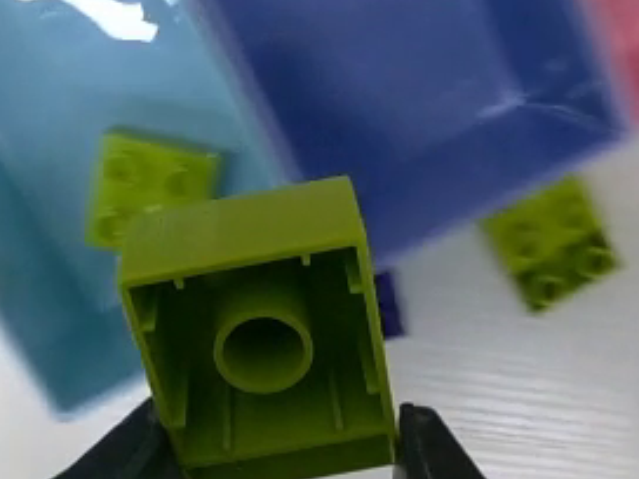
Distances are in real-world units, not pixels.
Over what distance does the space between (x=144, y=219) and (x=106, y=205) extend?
0.119 metres

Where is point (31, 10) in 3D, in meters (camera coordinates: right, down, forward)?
(-0.078, -0.062, 0.256)

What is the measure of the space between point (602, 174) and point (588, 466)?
0.333ft

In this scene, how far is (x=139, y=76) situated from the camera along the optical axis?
0.863 ft

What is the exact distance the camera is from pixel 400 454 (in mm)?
121

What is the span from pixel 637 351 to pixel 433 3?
132 millimetres

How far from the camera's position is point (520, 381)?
30.3 cm

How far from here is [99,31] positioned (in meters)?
0.259

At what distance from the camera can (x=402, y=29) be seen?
0.268 meters

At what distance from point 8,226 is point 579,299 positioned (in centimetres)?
17.6

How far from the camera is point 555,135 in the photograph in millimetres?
230

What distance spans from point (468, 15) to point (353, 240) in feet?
0.538

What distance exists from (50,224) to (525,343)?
0.503 feet

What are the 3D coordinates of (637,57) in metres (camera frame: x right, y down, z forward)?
(0.090, -0.051, 0.267)

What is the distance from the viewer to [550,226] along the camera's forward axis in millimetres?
271

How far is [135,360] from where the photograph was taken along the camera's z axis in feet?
0.726

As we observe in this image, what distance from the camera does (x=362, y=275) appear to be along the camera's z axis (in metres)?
0.123

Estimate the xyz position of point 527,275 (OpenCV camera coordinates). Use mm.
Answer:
(62, 11, 275)
